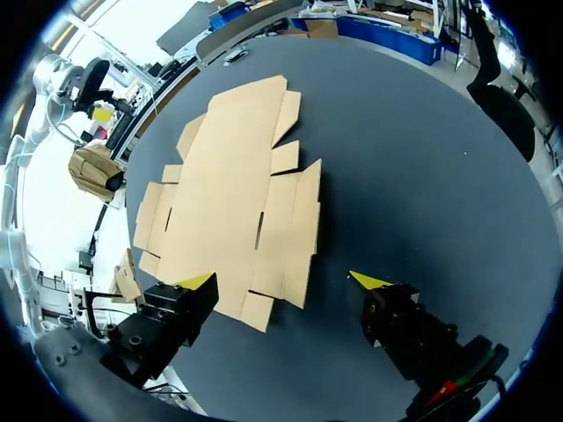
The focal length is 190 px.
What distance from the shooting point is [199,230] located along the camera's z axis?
0.820 feet

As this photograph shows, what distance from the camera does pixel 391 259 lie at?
153mm

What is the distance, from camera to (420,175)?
0.163 m

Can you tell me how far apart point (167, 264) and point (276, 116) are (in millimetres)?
299

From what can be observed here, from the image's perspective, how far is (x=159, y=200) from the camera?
1.037 feet

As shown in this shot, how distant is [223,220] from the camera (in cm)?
23.8

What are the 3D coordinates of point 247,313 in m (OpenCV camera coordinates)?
(-0.040, 0.113, 0.180)

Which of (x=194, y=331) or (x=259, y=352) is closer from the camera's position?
(x=194, y=331)

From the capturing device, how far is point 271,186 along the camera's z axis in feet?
0.739

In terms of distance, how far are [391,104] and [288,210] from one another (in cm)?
21.3

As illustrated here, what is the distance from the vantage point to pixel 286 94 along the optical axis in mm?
271

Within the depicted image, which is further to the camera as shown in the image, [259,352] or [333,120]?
[333,120]

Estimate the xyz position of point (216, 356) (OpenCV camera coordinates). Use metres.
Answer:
(-0.090, 0.197, 0.182)

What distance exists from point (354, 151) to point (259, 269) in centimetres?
17.4

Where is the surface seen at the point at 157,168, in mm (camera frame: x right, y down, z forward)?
(-308, -105, 368)

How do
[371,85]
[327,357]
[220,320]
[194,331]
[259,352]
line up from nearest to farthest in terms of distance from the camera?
[194,331] → [327,357] → [259,352] → [220,320] → [371,85]

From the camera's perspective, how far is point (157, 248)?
279 mm

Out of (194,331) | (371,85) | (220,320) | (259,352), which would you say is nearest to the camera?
(194,331)

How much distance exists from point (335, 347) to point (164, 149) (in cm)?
52.3

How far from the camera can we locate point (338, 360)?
137 mm

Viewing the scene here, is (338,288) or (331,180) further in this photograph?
(331,180)

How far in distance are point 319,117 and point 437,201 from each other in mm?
188
